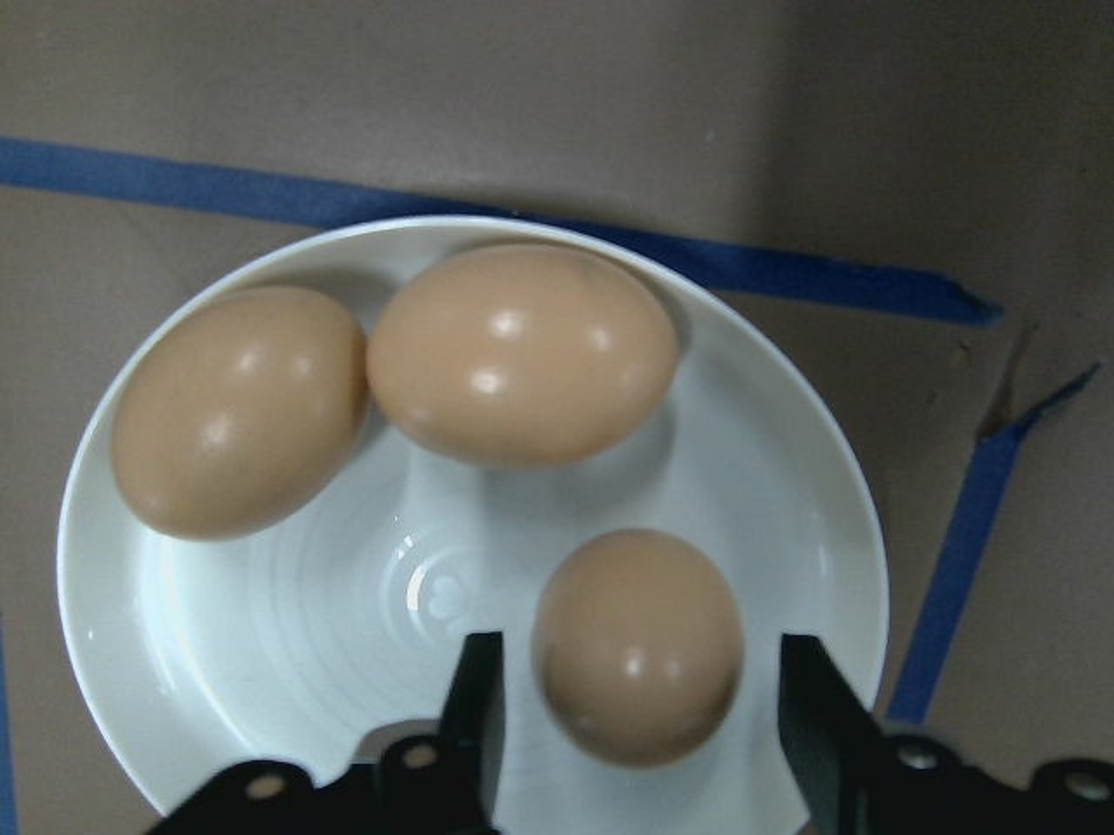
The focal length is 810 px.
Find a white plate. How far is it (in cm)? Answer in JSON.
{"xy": [350, 609], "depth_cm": 20.4}
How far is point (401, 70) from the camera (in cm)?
16.9
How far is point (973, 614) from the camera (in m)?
0.20
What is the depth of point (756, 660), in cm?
20.1
